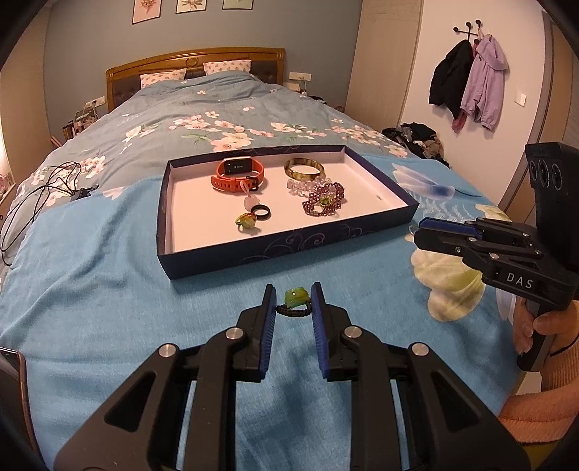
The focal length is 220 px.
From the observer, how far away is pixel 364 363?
2.40 inches

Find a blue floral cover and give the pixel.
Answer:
[91, 272]

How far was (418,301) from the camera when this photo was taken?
182 mm

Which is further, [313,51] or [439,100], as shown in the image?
[313,51]

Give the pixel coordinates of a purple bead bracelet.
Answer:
(324, 201)

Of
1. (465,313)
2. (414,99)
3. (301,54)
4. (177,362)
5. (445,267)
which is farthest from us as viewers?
(301,54)

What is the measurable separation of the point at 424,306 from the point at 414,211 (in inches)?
5.17

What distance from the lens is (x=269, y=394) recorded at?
0.383ft

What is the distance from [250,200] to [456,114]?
5.469ft

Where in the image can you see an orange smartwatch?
[237,175]

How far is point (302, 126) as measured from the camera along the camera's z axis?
33.33 inches

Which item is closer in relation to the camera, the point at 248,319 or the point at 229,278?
the point at 248,319

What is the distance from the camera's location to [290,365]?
13.5 centimetres

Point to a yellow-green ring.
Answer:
(247, 220)

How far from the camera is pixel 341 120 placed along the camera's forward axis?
3.305ft

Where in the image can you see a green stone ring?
(297, 298)

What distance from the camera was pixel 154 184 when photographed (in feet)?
0.900

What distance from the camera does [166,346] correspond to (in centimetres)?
6.5

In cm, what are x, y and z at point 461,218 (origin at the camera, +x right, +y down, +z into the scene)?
(29.2, -2.6, 30.4)

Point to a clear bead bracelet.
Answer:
(300,184)

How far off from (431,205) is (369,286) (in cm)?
22.3

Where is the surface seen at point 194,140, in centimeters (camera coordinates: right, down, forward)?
(-25.0, -24.0, 49.9)

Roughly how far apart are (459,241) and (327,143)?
0.625 metres
